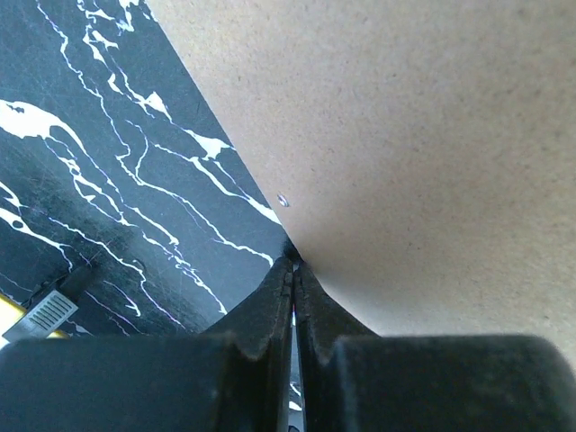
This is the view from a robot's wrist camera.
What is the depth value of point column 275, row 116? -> 0.105 m
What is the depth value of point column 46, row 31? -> 0.112 m
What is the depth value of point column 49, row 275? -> 0.200 m
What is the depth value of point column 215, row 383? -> 0.032 m
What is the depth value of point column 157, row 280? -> 0.179 m
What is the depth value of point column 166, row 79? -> 0.111 m
